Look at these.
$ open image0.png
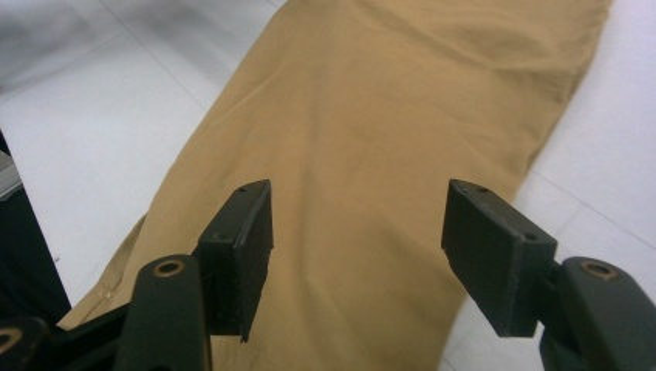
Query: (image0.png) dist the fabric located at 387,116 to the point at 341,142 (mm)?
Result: 29
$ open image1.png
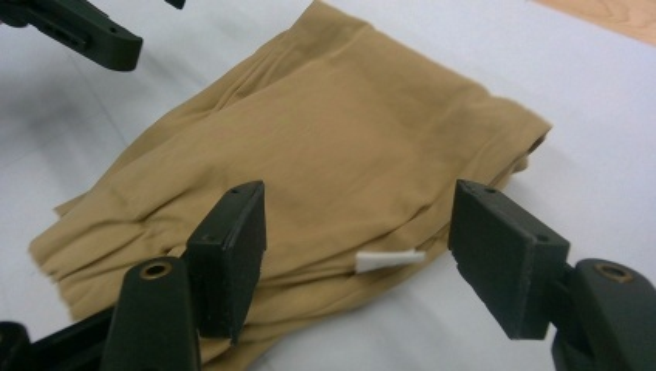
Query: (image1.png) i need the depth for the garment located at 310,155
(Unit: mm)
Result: 172
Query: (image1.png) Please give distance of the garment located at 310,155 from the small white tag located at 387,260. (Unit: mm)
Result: 66
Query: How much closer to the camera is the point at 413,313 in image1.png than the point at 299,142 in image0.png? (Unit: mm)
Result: 30
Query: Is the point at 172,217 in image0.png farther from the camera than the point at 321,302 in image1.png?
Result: Yes.
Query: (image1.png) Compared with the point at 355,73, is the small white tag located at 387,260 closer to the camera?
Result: Yes.
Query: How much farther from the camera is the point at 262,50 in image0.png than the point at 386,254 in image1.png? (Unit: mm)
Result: 80
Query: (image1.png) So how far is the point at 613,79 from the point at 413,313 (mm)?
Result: 198
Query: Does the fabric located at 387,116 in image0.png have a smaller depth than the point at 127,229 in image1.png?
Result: No.
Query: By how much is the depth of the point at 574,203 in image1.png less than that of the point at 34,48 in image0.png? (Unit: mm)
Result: 93
